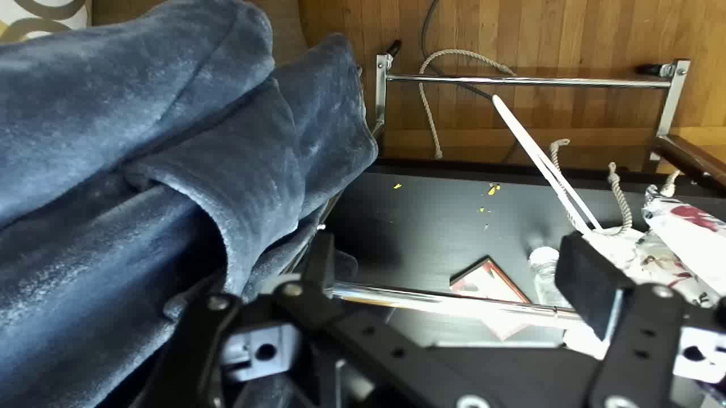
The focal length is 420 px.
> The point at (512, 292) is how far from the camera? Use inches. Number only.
34.0
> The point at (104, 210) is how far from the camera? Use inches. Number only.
9.3
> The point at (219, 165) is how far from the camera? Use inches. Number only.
10.4
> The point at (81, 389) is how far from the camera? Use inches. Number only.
8.7
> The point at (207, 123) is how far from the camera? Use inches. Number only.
11.2
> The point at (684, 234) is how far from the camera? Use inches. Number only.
19.4
